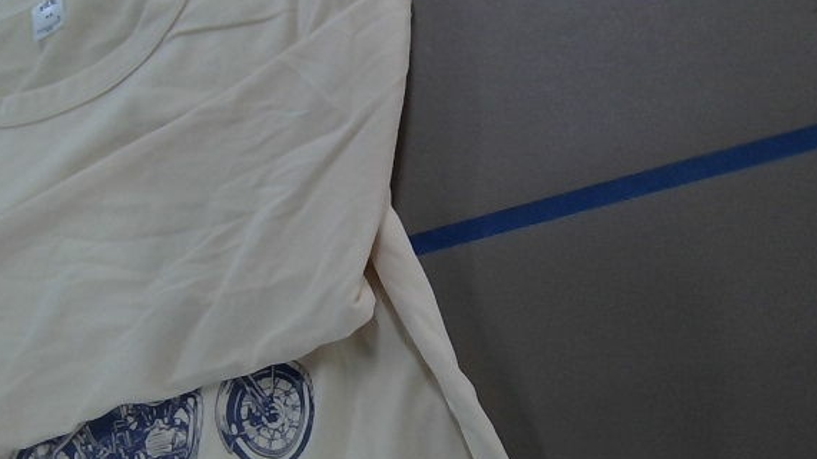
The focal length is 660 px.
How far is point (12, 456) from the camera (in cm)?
33.6
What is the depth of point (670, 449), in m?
0.264
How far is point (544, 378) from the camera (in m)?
0.279
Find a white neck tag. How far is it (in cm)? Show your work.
Pixel: (47, 15)
Opposite edges: (31, 25), (63, 9)
Apparent size = √((63 − 31)² + (25 − 9)²) = 36 px
Actual size ≈ 2.1 cm
Distance from the camera = focal length × actual size ÷ apparent size = 660 × 2.1 ÷ 36 = 38.5 cm
